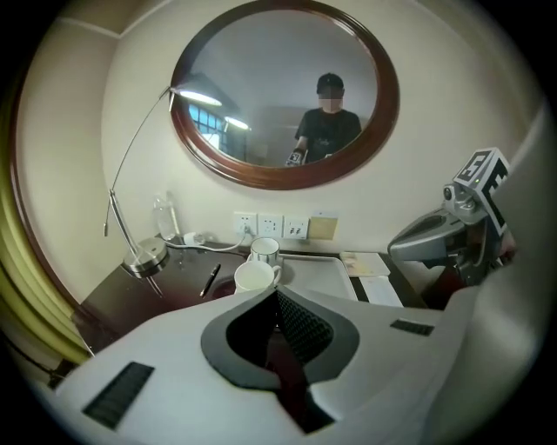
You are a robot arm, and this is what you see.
Is it the spot at (344, 191) or the spot at (182, 296) that's closer to the camera?
the spot at (182, 296)
Could you estimate how far the spot at (391, 219) is from the camera?
approximately 43.6 cm
Checking: how far is the spot at (391, 219) from the spot at (272, 151)?
approximately 52.5 cm
From the camera, how far is the spot at (272, 151)?
approximately 37.7 cm
Work out how far the spot at (231, 102) is from the camera's viewpoint.
approximately 32.0 cm
How far into the scene is the spot at (290, 142), counting from the camera?
approximately 36.2 cm
Depth of the spot at (290, 125) from the viewer?
approximately 34.1 cm
